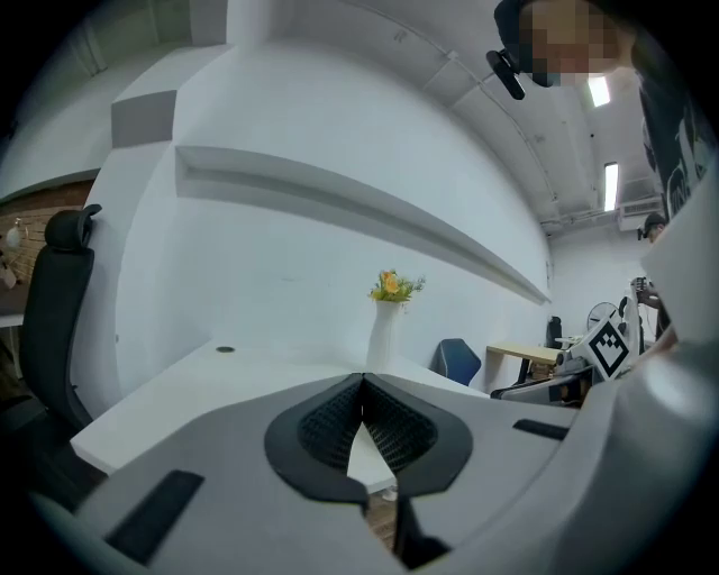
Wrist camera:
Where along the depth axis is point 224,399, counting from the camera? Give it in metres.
0.243
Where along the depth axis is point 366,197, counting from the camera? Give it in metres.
0.765
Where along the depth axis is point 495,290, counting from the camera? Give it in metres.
1.430
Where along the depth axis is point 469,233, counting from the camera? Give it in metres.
0.976
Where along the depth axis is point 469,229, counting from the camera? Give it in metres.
0.980
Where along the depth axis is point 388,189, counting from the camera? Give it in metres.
0.718
